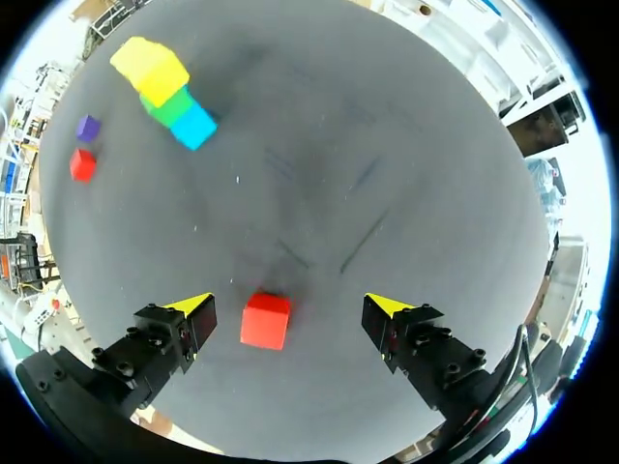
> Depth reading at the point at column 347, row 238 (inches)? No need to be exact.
6in
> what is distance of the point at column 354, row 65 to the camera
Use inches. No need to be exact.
6in
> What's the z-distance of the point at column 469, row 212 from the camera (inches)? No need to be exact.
6in
